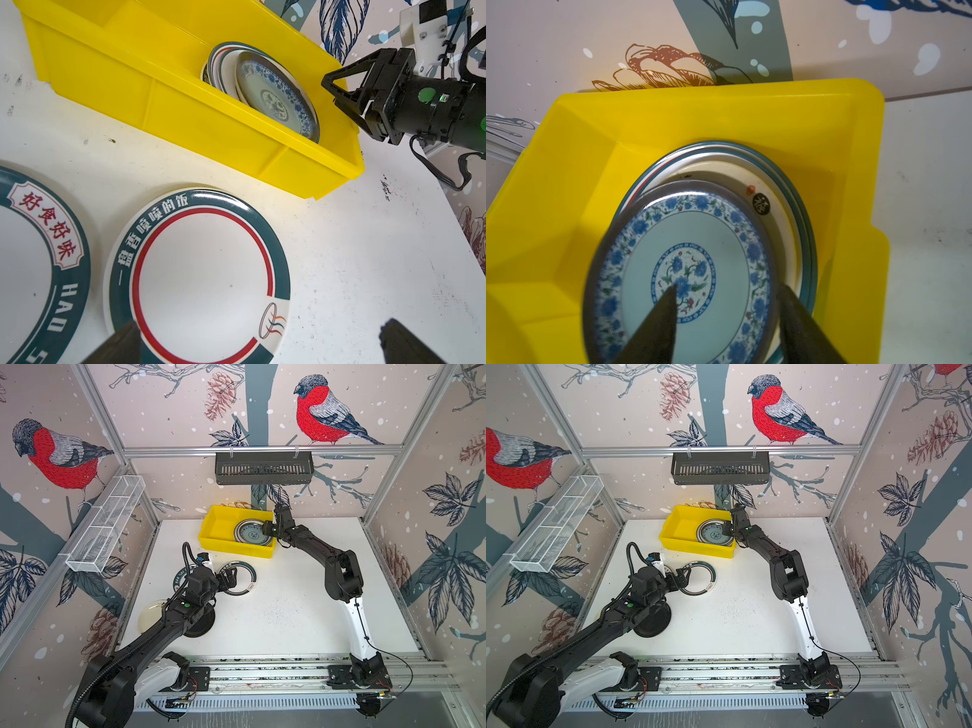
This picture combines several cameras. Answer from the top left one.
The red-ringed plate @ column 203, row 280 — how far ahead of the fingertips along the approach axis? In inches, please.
Approximately 4.7 in.

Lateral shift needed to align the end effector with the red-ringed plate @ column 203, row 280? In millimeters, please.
54 mm to the left.

